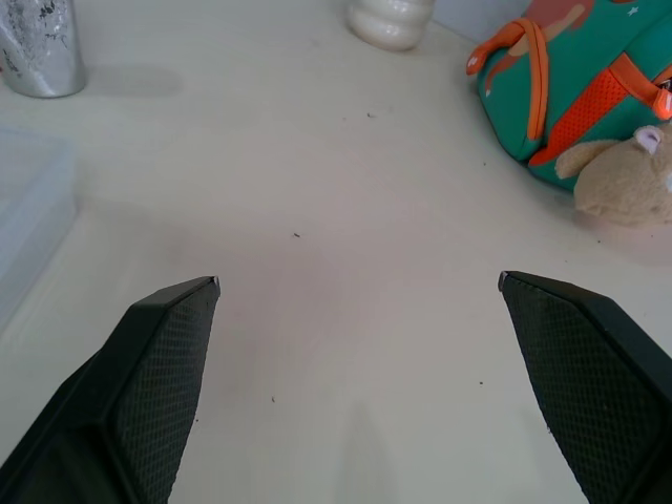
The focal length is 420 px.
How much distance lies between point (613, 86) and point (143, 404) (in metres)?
0.376

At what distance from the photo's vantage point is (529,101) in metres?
0.375

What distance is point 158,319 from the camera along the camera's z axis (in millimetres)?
72

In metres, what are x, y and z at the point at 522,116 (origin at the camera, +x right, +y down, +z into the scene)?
(0.177, -0.120, 0.382)

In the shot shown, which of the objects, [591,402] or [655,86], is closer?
[591,402]

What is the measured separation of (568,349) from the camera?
0.250ft

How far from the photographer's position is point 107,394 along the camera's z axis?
58 mm

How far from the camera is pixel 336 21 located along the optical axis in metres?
0.542

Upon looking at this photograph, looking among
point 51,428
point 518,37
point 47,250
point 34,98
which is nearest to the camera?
point 51,428

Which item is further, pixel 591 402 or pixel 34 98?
pixel 34 98

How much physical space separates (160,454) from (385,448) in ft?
0.466

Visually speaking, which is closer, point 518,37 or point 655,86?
point 655,86

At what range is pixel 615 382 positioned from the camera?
0.210 feet

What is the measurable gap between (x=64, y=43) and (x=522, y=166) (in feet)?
1.278

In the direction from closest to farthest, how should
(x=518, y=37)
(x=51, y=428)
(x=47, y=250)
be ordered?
1. (x=51, y=428)
2. (x=47, y=250)
3. (x=518, y=37)

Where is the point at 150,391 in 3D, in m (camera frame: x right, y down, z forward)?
(-0.029, 0.023, 0.065)

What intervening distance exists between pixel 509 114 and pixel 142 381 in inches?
16.50

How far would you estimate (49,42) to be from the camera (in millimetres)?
266

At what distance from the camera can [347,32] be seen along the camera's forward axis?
52.5 cm

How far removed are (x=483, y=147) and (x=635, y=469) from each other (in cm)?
39.4

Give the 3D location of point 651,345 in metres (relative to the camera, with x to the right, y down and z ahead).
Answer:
(0.051, 0.016, 0.065)

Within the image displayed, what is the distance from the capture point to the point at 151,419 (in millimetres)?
65

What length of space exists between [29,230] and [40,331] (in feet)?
0.151
